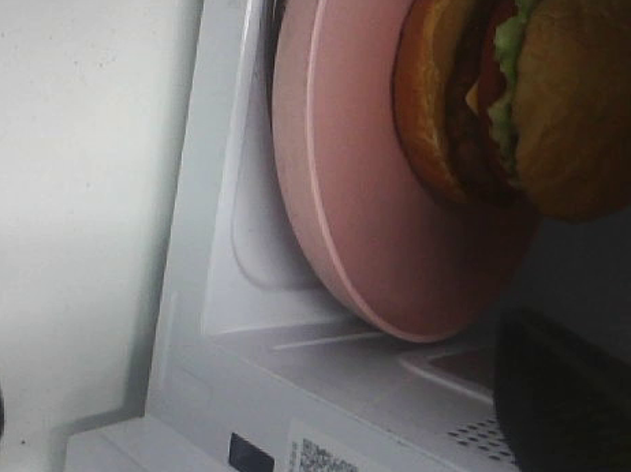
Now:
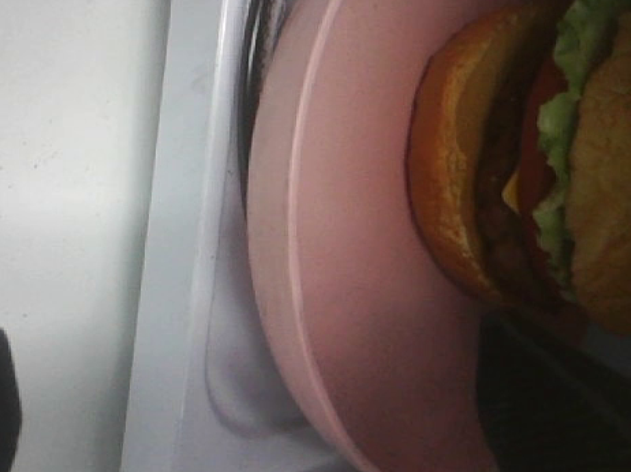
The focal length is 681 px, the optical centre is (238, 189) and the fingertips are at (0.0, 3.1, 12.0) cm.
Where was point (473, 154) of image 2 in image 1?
[445, 72]
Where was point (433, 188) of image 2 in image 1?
[413, 98]
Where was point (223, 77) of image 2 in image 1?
out of view
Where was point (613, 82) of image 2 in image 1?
[552, 10]
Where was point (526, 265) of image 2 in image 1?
[481, 159]
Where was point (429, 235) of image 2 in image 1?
[408, 140]
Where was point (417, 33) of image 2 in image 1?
out of view
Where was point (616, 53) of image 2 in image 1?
out of view
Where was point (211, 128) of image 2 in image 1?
[243, 36]
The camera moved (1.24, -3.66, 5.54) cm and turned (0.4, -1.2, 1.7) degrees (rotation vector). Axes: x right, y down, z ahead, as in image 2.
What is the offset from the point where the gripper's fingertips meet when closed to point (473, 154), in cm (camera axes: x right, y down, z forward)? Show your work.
Same point in image 1: (445, 72)
Lens distortion: small
Without the rotation = (445, 72) rotated by (-0.4, 1.2, -1.7) degrees = (457, 70)
Disparity in y = 70 - 154 = -84 px
Pixels from centre = 70 - 189 = -119 px
Depth = (focal length · move down - pixels from centre · move ahead) / disparity = (681 · (-3.66) - (-119) · 5.54) / (-84) = (-2492.46 - (-659.26)) / (-84) = -1833.2 / (-84) = 21.8 cm
Right of the camera = (x - centre x) · depth / focal length = (473 - 238) · 21.8 / 681 = 7.5 cm
Down from the camera = (y - centre y) · depth / focal length = (154 - 189) · 21.8 / 681 = -1.1 cm
Offset = (right, down, depth) - fingertips = (7.5, -1.1, 21.8) - (0.0, 3.1, 12.0) = (7.5, -4.2, 9.8) cm
Between the fingers? no
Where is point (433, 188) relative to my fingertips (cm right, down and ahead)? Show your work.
Same point in image 1: (413, 98)
Lens distortion: small
Without the rotation = (413, 98) rotated by (-0.4, 1.2, -1.7) degrees = (425, 97)
Disparity in y = 97 - 188 = -91 px
Pixels from centre = 97 - 189 = -92 px
Depth = (focal length · move down - pixels from centre · move ahead) / disparity = (681 · (-3.66) - (-92) · 5.54) / (-91) = (-2492.46 - (-509.68)) / (-91) = -1982.78 / (-91) = 21.8 cm
Right of the camera = (x - centre x) · depth / focal length = (433 - 238) · 21.8 / 681 = 6.2 cm
Down from the camera = (y - centre y) · depth / focal length = (188 - 189) · 21.8 / 681 = 0.0 cm
Offset = (right, down, depth) - fingertips = (6.2, 0.0, 21.8) - (0.0, 3.1, 12.0) = (6.2, -3.1, 9.8) cm
Between the fingers? no
